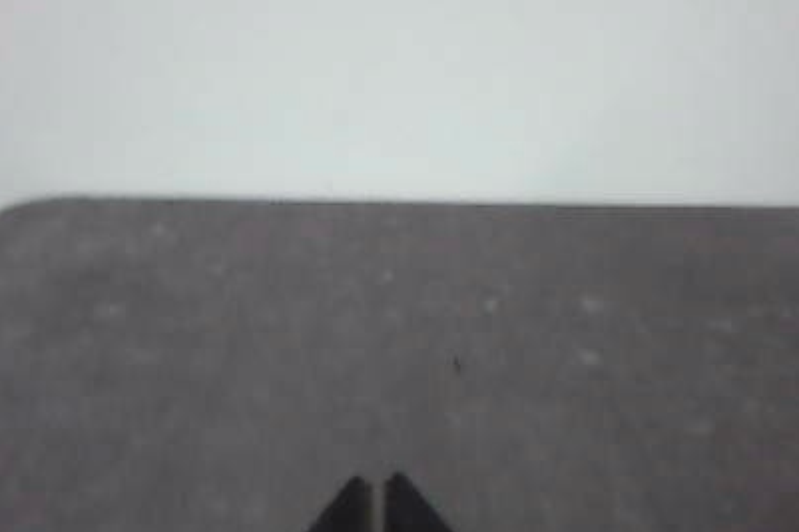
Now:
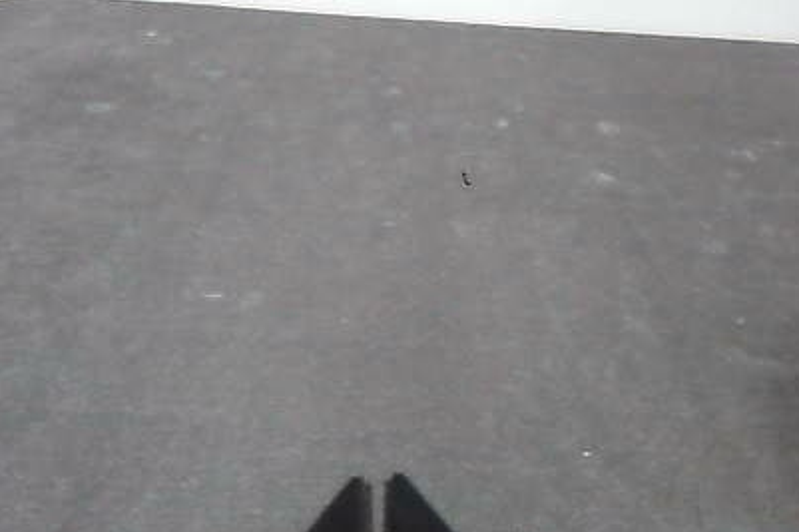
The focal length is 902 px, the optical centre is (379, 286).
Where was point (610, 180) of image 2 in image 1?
[596, 360]
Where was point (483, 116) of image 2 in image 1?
[472, 299]
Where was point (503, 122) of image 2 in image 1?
[491, 304]
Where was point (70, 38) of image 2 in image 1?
[82, 240]
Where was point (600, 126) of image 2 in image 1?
[585, 303]
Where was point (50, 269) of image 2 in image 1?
[62, 486]
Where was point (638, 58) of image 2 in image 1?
[618, 231]
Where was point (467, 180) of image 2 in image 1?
[459, 367]
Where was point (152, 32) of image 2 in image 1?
[159, 229]
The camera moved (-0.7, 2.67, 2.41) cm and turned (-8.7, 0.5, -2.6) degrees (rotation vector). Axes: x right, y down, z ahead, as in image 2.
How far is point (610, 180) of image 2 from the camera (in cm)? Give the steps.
In image 1: (596, 360)
Lens distortion: small
Corrected for the turn = (596, 360) rotated by (8.7, -0.5, 2.6) degrees = (587, 232)
Parallax in y = 232 - 180 = 52 px
Pixels from centre = 232 - 286 = -54 px
Depth = (focal length * move down - pixels from centre * move ahead) / parallax = (902 * 2.67 - (-54) * 2.41) / 52 = (2408.34 - (-130.14)) / 52 = 2538.48 / 52 = 48.8 cm
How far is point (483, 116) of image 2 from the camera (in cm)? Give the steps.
In image 1: (472, 299)
Lens distortion: small
Corrected for the turn = (472, 299) rotated by (8.7, -0.5, 2.6) degrees = (467, 165)
Parallax in y = 165 - 116 = 49 px
Pixels from centre = 165 - 286 = -121 px
Depth = (focal length * move down - pixels from centre * move ahead) / parallax = (902 * 2.67 - (-121) * 2.41) / 49 = (2408.34 - (-291.61)) / 49 = 2699.95 / 49 = 55.1 cm
